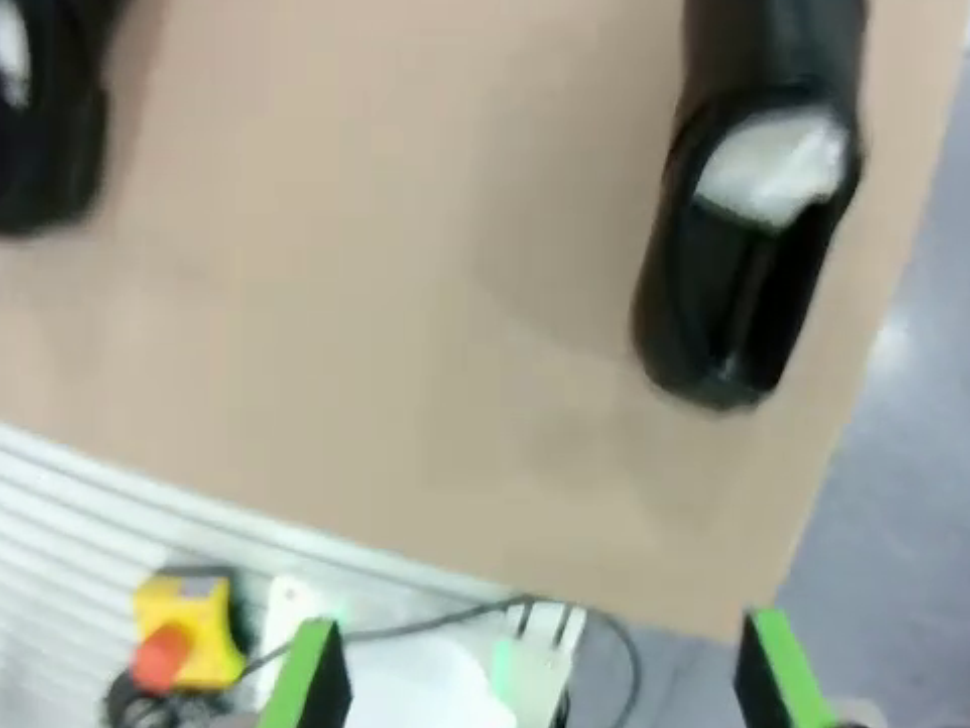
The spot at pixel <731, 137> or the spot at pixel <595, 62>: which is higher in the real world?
spot at pixel <731, 137>
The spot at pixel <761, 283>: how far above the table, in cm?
4.3
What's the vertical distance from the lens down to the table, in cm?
35.4
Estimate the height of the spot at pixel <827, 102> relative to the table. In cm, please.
9.9
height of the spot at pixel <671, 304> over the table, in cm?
8.4
